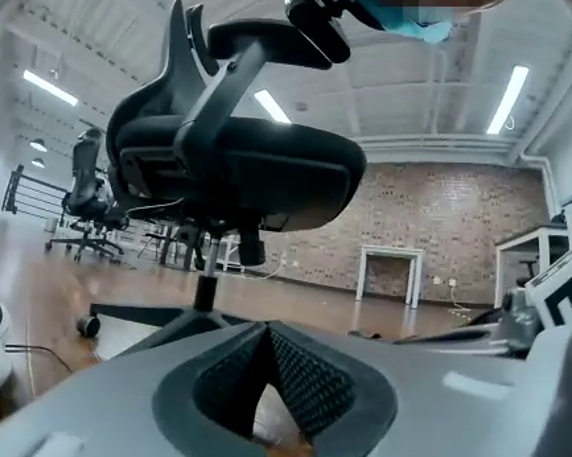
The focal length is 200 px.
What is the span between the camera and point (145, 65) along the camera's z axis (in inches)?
81.22

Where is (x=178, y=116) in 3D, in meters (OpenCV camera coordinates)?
(-0.161, -0.174, 0.259)

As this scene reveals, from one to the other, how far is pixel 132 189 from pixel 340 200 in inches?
17.45

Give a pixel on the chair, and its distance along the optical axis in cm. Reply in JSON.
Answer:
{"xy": [235, 159], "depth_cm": 29.1}

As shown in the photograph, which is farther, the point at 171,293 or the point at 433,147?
the point at 433,147

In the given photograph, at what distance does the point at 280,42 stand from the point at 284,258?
364.9cm

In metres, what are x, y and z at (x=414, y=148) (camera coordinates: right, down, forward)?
(2.357, -1.437, 3.249)

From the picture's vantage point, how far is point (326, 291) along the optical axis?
3.037 metres

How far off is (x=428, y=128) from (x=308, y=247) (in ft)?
9.847

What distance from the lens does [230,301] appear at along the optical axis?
51.95 inches

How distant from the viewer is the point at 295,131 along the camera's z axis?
28.4 centimetres

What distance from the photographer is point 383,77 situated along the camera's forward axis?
217.7 centimetres

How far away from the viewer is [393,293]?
116.12 inches

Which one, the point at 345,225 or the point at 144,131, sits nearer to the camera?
the point at 144,131

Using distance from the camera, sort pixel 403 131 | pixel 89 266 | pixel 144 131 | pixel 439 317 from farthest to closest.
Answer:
pixel 403 131 → pixel 439 317 → pixel 89 266 → pixel 144 131

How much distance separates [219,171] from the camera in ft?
1.009

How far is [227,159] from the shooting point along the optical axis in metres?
0.289

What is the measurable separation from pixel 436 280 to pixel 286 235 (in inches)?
107.67
